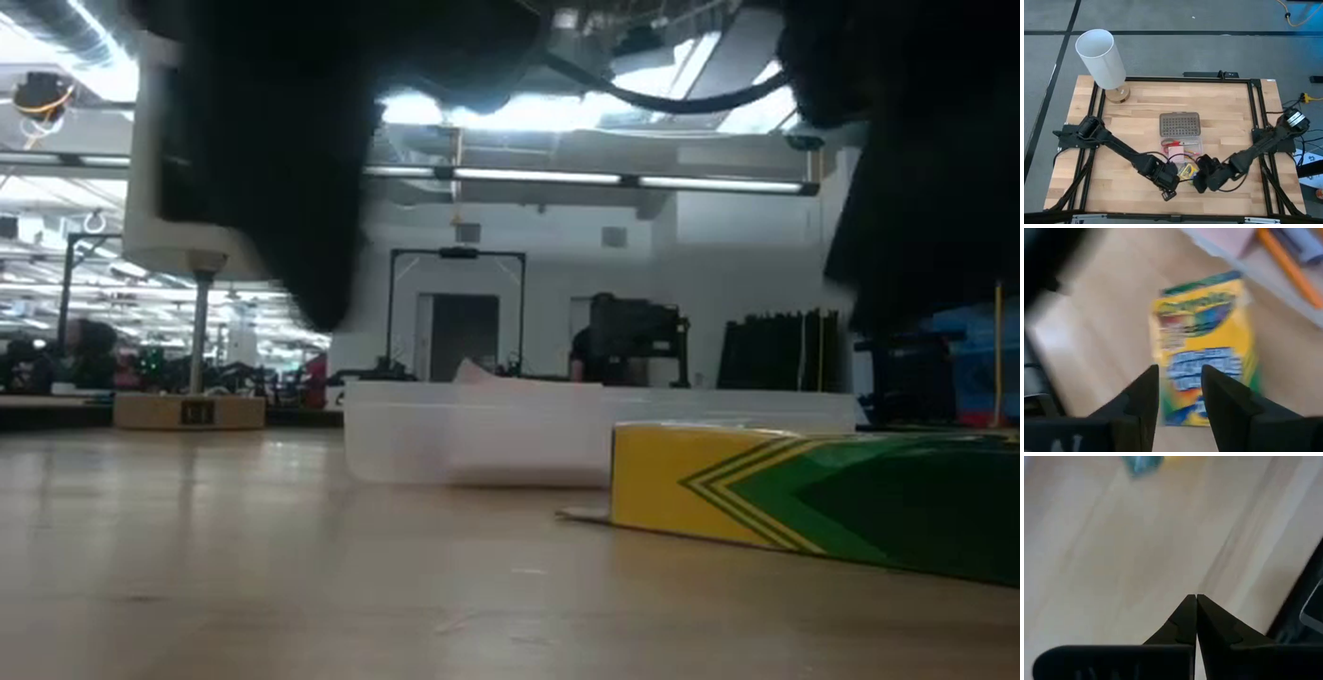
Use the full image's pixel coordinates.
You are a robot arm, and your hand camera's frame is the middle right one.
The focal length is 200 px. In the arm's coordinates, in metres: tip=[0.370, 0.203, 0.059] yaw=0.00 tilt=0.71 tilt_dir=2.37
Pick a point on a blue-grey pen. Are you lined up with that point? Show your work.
Blue-grey pen: at (1303, 243)
Going straight down, the gripper lands at: (1220, 371)
Offset right in the image: about 0.063 m
Offset up in the image: about 0.088 m
Image right, in the arm's axes = (cos(yaw), sin(yaw)) = (cos(0.00), sin(0.00)) = (1.000, 0.000)
Image up, in the arm's axes = (-sin(yaw), cos(yaw)) = (0.000, 1.000)
Move = offset right * image right + offset up * image up = 0.063 * (1.000, 0.000) + 0.088 * (0.000, 1.000) = (0.063, 0.088) m
Target = tip + move = (0.370, 0.203) + (0.063, 0.088) = (0.433, 0.291) m
Distance to move = sqrt(0.063^2 + 0.088^2) = 0.108 m
Lined up (within 0.02 m)? 0.108 >= 0.02, so no
